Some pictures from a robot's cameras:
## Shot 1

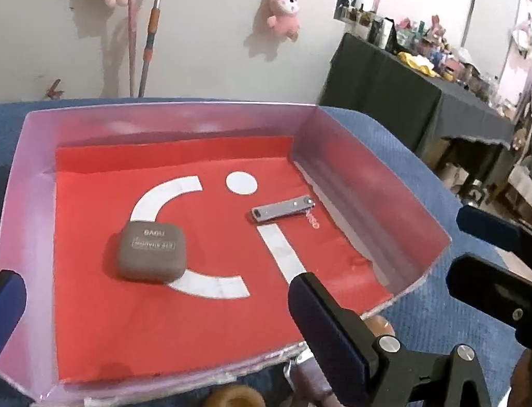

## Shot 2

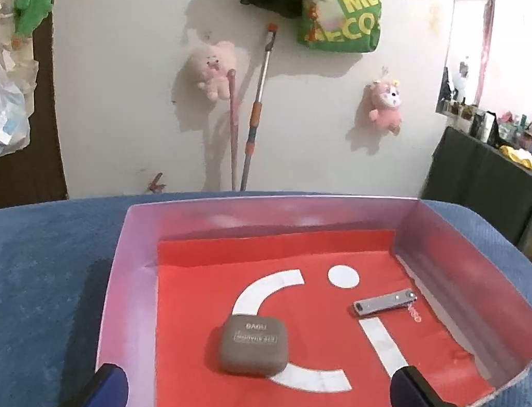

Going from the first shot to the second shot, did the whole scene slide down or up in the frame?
down
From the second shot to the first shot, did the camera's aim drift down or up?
down
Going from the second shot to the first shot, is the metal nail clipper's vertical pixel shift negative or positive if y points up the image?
positive
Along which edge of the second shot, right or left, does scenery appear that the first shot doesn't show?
left
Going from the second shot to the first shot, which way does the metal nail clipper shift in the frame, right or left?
left
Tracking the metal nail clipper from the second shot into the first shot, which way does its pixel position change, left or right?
left
